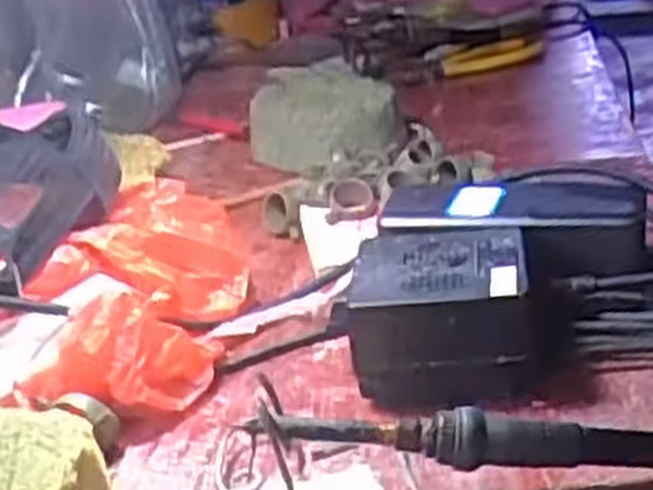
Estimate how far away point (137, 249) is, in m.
0.440
